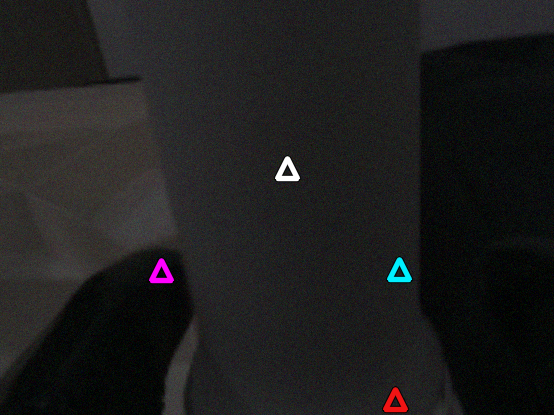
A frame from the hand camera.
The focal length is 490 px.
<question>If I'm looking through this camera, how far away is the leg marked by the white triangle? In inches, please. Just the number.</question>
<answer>2.5</answer>
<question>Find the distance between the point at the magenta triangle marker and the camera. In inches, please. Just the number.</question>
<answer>3.5</answer>
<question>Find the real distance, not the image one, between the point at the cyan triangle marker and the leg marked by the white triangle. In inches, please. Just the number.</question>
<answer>0.9</answer>
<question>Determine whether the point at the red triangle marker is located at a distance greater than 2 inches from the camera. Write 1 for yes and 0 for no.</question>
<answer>1</answer>
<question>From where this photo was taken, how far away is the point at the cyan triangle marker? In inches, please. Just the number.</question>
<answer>2.7</answer>
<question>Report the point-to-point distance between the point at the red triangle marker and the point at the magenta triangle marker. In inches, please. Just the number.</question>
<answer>1.8</answer>
